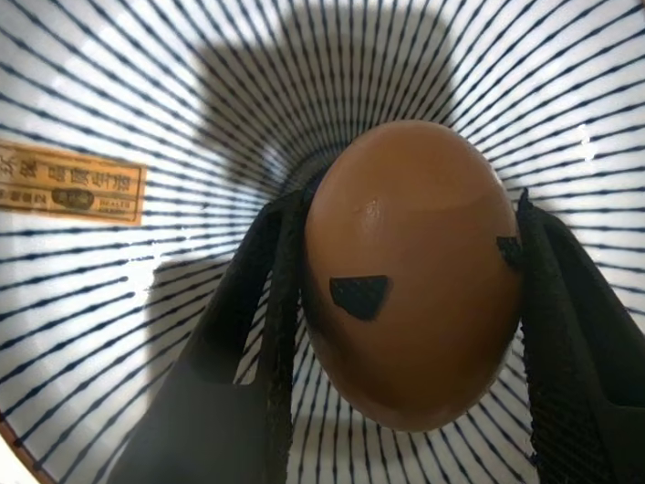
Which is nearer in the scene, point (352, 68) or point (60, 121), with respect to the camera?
point (60, 121)

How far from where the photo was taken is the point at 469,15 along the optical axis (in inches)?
5.86

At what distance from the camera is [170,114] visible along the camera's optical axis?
0.14 metres

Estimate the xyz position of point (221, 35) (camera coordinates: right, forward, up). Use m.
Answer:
(-0.023, 0.137, 0.048)

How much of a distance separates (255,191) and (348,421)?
6.5 cm

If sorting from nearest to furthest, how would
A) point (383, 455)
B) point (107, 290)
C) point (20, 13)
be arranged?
point (20, 13) < point (107, 290) < point (383, 455)

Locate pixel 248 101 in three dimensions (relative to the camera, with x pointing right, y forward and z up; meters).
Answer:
(-0.018, 0.145, 0.034)

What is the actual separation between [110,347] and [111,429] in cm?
1.8

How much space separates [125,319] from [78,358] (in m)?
0.01

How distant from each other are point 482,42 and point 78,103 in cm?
9.9

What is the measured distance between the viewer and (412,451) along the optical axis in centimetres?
15.8

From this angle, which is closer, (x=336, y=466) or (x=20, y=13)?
(x=20, y=13)

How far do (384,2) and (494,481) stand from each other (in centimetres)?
12.8

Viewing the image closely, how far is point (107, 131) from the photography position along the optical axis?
0.429 feet

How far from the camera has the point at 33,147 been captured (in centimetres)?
12.3

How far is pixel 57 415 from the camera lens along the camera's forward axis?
124mm

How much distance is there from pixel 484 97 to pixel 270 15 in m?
0.06

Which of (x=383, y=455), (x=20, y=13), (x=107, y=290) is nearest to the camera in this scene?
(x=20, y=13)

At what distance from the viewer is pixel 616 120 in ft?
0.49

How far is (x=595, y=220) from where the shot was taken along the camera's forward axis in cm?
15.9

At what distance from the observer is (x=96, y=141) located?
130 mm

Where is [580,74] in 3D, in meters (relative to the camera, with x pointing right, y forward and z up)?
(0.067, 0.149, 0.044)

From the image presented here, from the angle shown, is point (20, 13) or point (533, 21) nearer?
point (20, 13)
